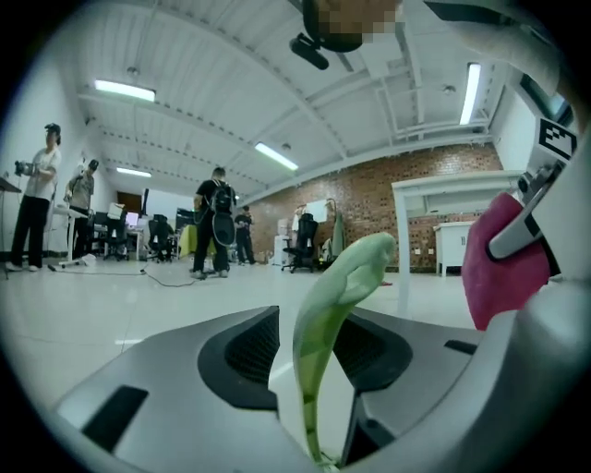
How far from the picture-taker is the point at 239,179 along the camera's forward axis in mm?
4168

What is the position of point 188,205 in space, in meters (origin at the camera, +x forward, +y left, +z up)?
(4.705, 4.555, 1.233)

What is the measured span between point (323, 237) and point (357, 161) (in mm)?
1960

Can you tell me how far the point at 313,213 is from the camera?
3054 millimetres

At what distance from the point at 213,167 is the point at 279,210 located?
230.9 centimetres

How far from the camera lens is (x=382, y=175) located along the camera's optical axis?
255.0 cm

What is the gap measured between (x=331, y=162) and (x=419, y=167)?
2075mm

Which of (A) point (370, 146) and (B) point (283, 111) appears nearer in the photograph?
(B) point (283, 111)

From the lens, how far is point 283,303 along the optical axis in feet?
3.774

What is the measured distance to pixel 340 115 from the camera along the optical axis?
2125 mm

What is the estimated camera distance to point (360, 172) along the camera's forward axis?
284.1cm

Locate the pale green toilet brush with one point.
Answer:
(337, 296)

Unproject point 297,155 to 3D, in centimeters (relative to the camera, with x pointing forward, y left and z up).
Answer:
(332.9, 8.4, 208.8)

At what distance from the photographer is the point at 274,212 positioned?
4393 mm

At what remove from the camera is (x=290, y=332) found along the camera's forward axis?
0.675m

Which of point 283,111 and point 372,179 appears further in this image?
point 372,179

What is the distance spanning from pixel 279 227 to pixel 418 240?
3.421 m

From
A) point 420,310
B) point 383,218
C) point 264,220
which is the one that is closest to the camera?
point 420,310
